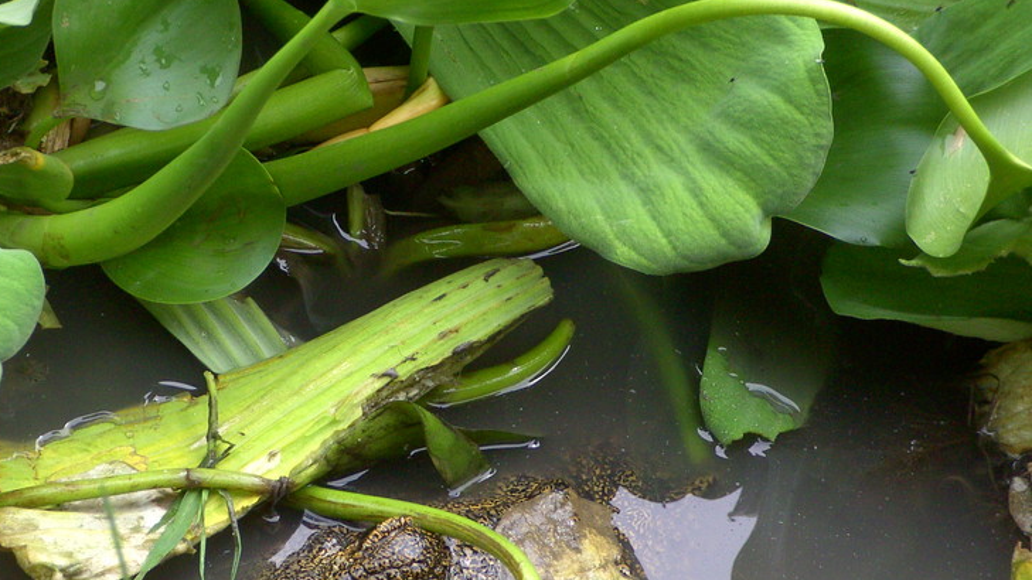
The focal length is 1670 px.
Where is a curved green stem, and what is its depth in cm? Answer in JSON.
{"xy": [163, 186], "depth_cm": 50.3}
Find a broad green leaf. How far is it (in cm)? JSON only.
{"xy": [683, 130], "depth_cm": 51.7}
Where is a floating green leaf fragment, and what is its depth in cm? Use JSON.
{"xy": [252, 422], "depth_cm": 52.2}
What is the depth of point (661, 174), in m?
0.514
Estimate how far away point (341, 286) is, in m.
0.576
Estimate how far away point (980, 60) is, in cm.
52.5
